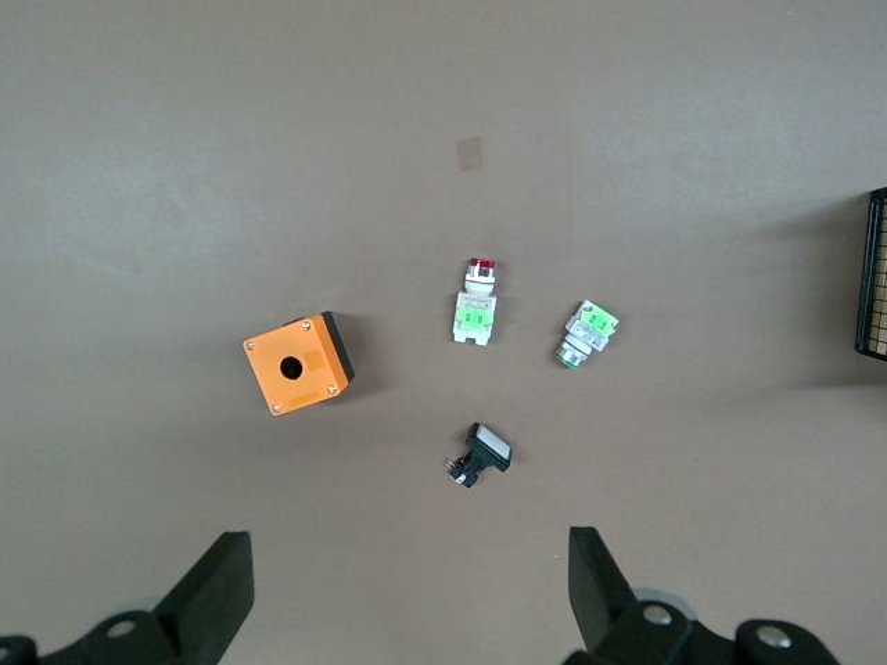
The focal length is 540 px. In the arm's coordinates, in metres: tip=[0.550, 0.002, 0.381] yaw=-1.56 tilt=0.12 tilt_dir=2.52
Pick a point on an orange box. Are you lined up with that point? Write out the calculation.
Orange box: pixel (298, 363)
Spot straight below the gripper: (464, 332)
Offset right in the image ~ -0.158 m
Offset up in the image ~ -0.025 m
Image right, in the arm's axes = (cos(yaw), sin(yaw)) = (cos(-1.56), sin(-1.56)) = (0.011, -1.000)
Image up, in the arm's axes = (-sin(yaw), cos(yaw)) = (1.000, 0.011)
Move = offset right * image right + offset up * image up = -0.158 * (0.011, -1.000) + (-0.025) * (1.000, 0.011) = (-0.027, 0.158) m
Target = tip + move = (0.550, 0.002) + (-0.027, 0.158) = (0.523, 0.160) m
Distance to move = sqrt((-0.027)**2 + 0.158**2) = 0.160 m
Lined up (within 0.02 m)? 0.160 >= 0.02, so no
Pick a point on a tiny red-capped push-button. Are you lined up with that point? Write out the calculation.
Tiny red-capped push-button: pixel (474, 306)
Spot straight below the gripper: (464, 332)
Offset right in the image ~ 0.009 m
Offset up in the image ~ 0.025 m
Image right, in the arm's axes = (cos(yaw), sin(yaw)) = (cos(-1.56), sin(-1.56)) = (0.011, -1.000)
Image up, in the arm's axes = (-sin(yaw), cos(yaw)) = (1.000, 0.011)
Move = offset right * image right + offset up * image up = 0.009 * (0.011, -1.000) + 0.025 * (1.000, 0.011) = (0.025, -0.009) m
Target = tip + move = (0.550, 0.002) + (0.025, -0.009) = (0.575, -0.007) m
Distance to move = sqrt(0.025**2 + (-0.009)**2) = 0.027 m
Lined up (within 0.02 m)? 0.027 >= 0.02, so no
